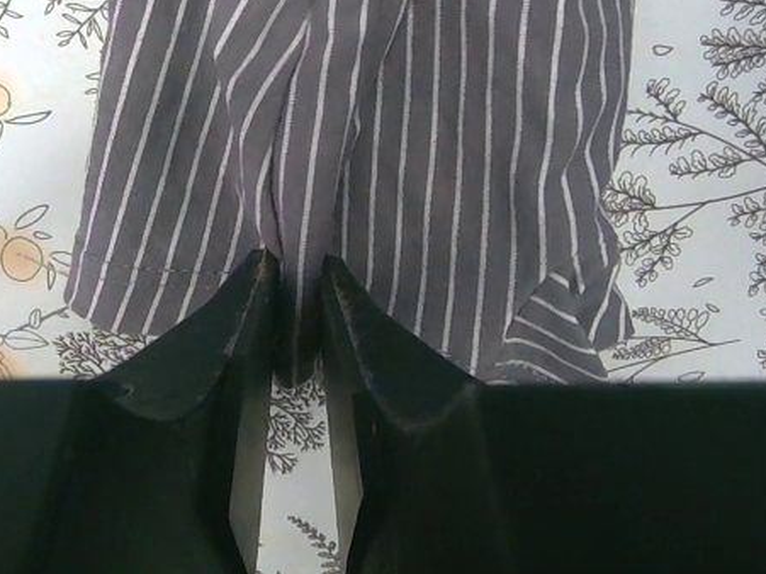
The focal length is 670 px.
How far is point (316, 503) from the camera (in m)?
0.19
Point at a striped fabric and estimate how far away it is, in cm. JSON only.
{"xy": [367, 51], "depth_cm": 13.1}
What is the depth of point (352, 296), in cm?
11.5
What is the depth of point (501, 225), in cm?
14.2
